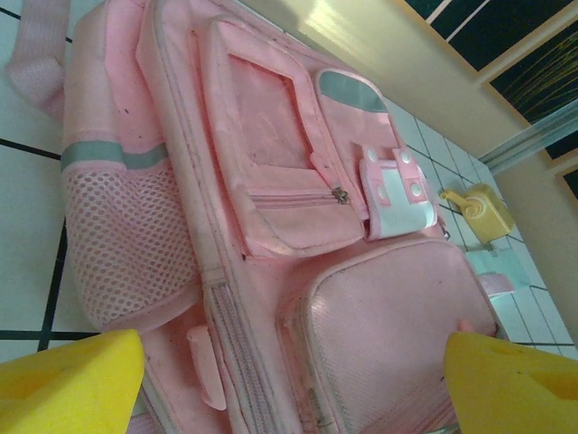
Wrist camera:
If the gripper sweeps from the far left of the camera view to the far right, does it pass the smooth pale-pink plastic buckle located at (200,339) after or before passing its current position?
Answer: before
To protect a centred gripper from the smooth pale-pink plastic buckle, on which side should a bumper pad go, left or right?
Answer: left
